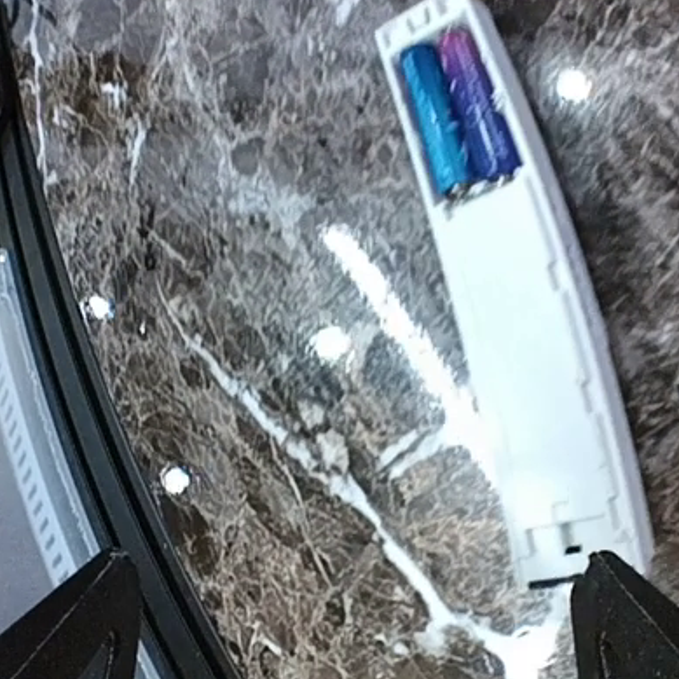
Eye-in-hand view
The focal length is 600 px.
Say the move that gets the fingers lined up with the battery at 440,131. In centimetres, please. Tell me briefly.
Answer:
Translate 1.9cm to the right and 6.0cm up.
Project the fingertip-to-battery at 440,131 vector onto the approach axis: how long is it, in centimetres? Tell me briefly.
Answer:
Around 8.1cm to go.
